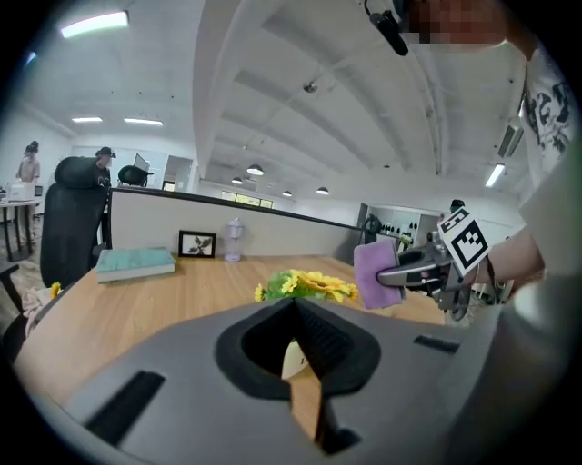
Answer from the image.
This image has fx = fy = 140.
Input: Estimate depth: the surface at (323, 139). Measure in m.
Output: 3.68 meters.
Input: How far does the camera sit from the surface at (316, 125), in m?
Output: 3.12 meters.
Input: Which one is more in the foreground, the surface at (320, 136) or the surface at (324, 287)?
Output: The surface at (324, 287).
